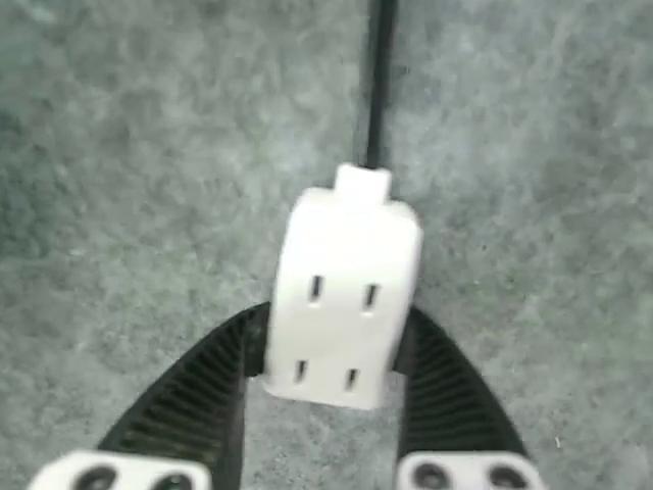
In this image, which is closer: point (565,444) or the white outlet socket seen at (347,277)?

the white outlet socket seen at (347,277)

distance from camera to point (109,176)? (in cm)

around 11.1 cm

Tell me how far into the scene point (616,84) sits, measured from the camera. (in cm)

around 10.3 cm

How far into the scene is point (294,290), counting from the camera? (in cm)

around 10.6 cm

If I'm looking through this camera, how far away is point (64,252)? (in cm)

around 11.9 cm

